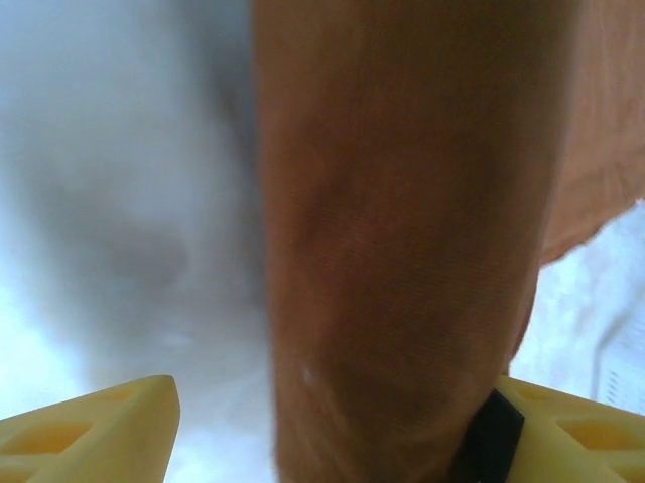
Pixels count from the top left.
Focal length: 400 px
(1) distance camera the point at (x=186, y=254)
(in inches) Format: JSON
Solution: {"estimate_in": 5.0}
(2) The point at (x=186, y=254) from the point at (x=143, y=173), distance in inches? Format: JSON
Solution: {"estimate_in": 1.1}
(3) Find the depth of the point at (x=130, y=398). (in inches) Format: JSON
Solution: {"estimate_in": 3.1}
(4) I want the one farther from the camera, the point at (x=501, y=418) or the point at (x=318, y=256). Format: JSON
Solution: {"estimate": "point at (x=318, y=256)"}
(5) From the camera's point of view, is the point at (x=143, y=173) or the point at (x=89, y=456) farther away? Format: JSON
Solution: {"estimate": "point at (x=143, y=173)"}
